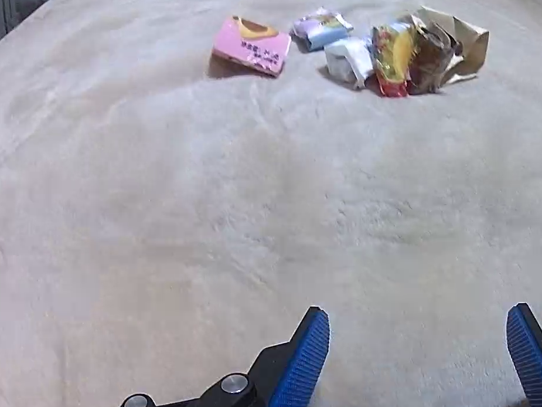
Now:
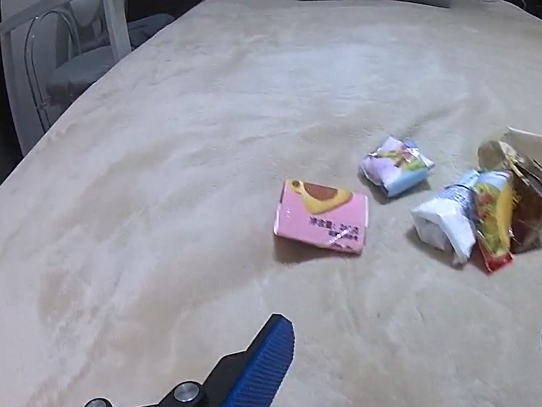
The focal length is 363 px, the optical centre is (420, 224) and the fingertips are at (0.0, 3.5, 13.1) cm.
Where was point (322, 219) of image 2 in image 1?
[251, 44]
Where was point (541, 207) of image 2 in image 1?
[436, 54]
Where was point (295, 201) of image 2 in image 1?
[232, 29]
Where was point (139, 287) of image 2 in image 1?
[93, 83]
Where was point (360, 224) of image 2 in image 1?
[280, 53]
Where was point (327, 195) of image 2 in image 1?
[258, 29]
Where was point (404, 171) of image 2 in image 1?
[326, 28]
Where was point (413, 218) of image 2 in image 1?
[326, 57]
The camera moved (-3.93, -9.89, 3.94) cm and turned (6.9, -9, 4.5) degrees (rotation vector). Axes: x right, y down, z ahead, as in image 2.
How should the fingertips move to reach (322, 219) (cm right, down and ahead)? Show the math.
In image 1: (251, 44)
Lens distortion: too large to triangulate
Depth ≈ 23.2 cm
Right of the camera = (x − centre x) × depth / focal length = (322 − 420) × 23.2 / 363 = -6.3 cm
Down from the camera = (y − centre y) × depth / focal length = (219 − 224) × 23.2 / 363 = -0.3 cm
From the fingertips = (right, down, depth) − fingertips = (-6.3, -0.3, 23.2) − (0.0, 3.5, 13.1) = (-6.3, -3.8, 10.1) cm
Would closing now pinch that exact spot? no
